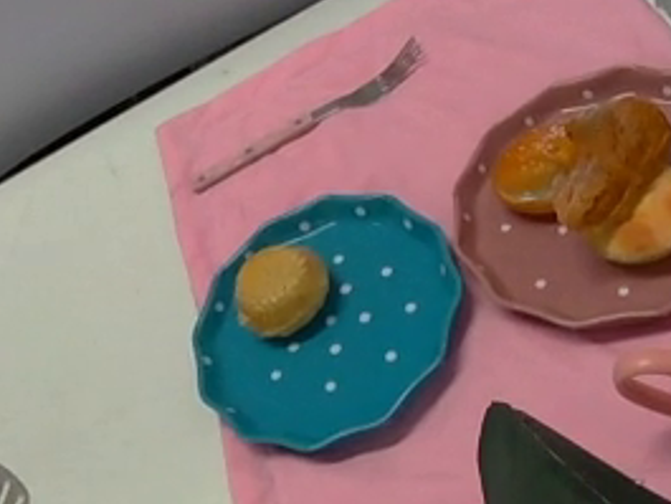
The direct distance between the pink placemat at (538, 8) and the bread at (284, 282) works out to 11.5 in.
To fit around the bread at (284, 282), the fingers should spread 2.5 in.
Measured from the camera, the plate at (327, 383) is 26.0 in away.
